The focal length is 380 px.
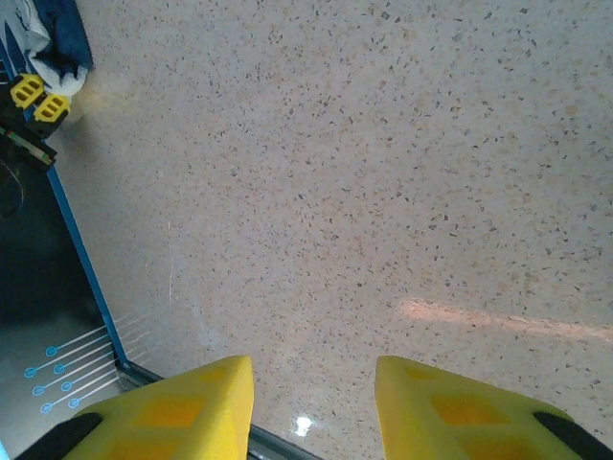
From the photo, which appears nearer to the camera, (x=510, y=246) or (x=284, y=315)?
(x=510, y=246)

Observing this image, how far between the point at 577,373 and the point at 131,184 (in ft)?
1.456

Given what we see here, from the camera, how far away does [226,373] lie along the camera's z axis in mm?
79

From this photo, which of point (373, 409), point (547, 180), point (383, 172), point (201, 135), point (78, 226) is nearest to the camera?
point (547, 180)

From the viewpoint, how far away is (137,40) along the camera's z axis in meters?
0.338

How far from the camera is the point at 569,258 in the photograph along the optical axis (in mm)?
171

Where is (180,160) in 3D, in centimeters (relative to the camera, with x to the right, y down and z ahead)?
(-12.0, -6.9, 35.3)

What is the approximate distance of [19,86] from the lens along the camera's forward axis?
0.399 meters

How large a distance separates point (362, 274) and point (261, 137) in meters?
0.123

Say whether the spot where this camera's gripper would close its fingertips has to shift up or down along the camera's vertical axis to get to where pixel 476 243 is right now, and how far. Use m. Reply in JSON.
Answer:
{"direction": "up", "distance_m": 0.029}

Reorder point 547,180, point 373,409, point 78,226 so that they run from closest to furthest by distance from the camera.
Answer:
1. point 547,180
2. point 373,409
3. point 78,226

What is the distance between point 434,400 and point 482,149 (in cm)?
14.6

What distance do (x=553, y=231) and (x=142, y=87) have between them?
35.8 cm

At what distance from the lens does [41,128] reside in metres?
0.413

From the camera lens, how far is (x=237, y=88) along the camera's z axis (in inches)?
10.82

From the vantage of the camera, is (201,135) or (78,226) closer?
(201,135)

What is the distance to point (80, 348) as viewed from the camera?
70.7cm

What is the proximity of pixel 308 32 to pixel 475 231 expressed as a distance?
0.489 ft

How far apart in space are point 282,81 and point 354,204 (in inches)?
3.70

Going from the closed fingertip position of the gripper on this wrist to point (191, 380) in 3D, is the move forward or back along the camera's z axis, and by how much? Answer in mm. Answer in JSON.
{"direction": "back", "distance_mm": 18}

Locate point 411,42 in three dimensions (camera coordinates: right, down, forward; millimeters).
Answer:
(52, -95, 185)

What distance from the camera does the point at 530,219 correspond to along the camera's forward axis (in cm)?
17.6

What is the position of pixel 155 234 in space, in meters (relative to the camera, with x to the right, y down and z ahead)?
(-0.179, 0.001, 0.439)

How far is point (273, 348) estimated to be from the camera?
13.93 inches

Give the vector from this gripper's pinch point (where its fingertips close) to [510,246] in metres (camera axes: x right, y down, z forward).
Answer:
(0.100, -0.028, 0.092)

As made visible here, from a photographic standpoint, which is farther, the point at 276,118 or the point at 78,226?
the point at 78,226

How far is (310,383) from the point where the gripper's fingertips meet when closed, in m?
0.259
